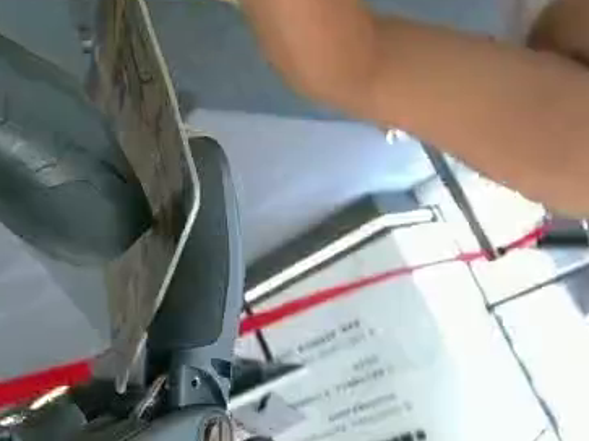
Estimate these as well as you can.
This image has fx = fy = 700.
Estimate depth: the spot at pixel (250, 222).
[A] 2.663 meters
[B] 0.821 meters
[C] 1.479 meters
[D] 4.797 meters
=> D
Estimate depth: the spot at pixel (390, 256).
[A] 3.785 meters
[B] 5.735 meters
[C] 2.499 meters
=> B
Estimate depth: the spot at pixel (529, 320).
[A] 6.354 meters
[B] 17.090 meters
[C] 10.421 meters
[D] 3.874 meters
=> A
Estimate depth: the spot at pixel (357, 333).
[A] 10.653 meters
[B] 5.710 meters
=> B
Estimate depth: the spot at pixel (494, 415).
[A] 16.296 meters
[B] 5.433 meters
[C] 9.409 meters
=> B
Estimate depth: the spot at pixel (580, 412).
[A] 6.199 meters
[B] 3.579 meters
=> A
